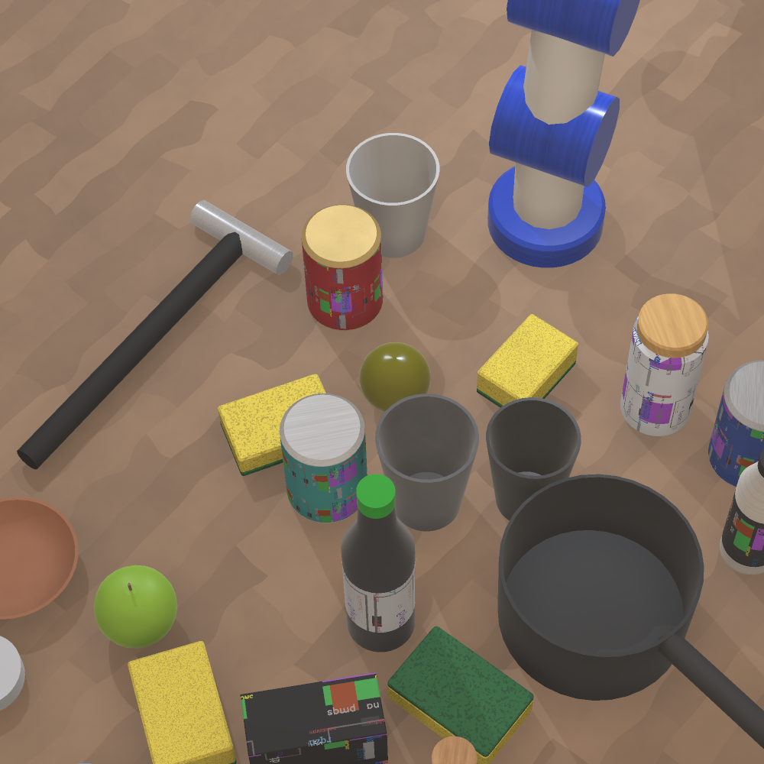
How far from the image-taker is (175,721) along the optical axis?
148.6 centimetres

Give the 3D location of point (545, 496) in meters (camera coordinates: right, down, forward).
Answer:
(0.140, 0.099, 1.543)

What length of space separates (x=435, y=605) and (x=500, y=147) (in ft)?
1.405

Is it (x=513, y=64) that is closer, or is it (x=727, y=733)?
(x=727, y=733)

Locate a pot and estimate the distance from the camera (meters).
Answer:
[607,594], 1.580 meters

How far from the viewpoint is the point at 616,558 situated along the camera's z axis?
62.93 inches

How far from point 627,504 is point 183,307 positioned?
18.68 inches

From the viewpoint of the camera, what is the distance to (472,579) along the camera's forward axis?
5.231 feet

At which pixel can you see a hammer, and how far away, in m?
[158, 323], 1.721 m

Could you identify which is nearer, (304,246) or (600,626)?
(600,626)

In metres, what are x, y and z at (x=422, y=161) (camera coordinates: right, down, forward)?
(0.040, -0.215, 1.752)

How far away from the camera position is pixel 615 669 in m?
1.473

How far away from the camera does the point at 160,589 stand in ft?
5.019

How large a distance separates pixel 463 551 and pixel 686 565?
200 mm

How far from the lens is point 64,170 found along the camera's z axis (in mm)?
1856

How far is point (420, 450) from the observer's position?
1.624 meters

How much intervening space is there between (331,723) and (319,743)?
20 millimetres

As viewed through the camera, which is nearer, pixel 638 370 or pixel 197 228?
pixel 638 370

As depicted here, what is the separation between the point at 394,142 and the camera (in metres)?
1.750
